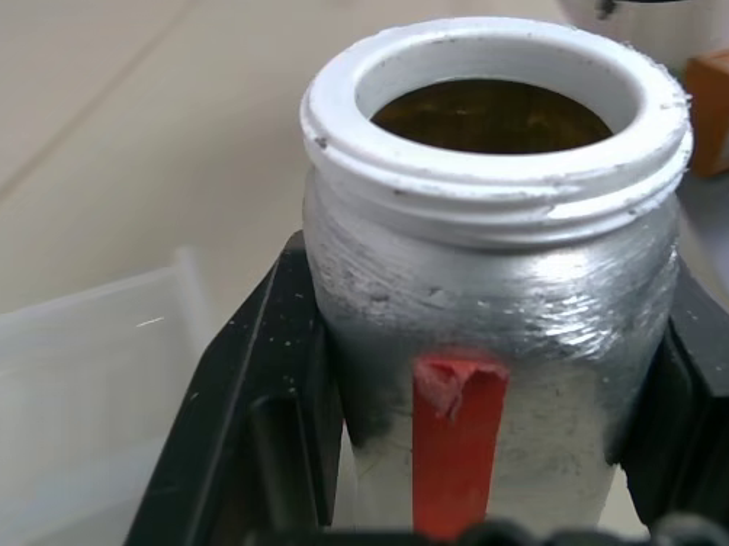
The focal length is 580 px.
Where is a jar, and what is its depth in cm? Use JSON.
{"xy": [481, 196], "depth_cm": 5.1}
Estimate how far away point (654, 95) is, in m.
0.061
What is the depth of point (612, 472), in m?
0.075
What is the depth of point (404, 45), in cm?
6.9
